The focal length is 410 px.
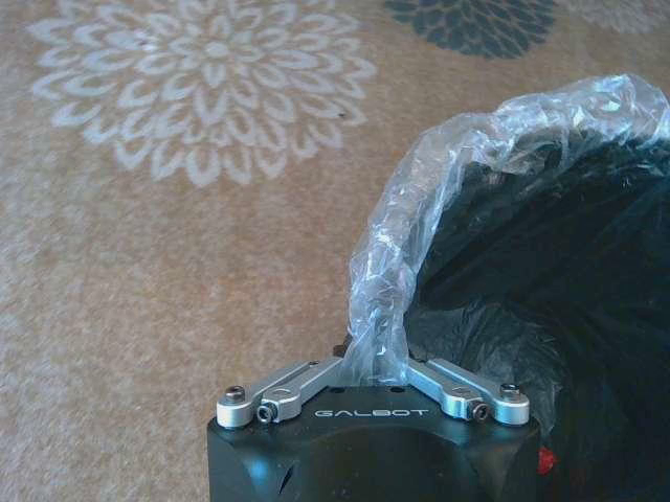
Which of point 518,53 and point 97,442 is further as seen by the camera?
point 518,53

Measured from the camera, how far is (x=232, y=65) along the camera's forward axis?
576 mm

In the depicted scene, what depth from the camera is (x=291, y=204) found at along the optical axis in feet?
1.68

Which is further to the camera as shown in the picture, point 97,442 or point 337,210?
point 337,210

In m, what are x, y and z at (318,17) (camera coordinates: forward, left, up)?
(0.646, 0.028, 0.377)

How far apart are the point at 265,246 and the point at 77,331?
209mm

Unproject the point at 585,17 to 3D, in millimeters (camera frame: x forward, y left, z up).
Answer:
(790, -480, 463)

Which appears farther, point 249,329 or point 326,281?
point 326,281

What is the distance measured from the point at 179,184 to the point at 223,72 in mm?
188

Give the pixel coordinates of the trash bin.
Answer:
(545, 273)

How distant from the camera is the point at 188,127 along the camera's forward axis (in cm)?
52.4

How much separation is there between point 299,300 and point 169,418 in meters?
0.18

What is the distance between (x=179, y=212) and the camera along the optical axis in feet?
1.57

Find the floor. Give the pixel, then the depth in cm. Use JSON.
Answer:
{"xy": [158, 273], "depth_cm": 44.7}

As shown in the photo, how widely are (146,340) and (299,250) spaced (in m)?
0.19

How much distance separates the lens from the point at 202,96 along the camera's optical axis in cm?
54.6

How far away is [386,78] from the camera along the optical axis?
2.051 ft

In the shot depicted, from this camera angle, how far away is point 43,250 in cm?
43.2

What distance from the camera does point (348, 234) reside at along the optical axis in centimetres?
51.1
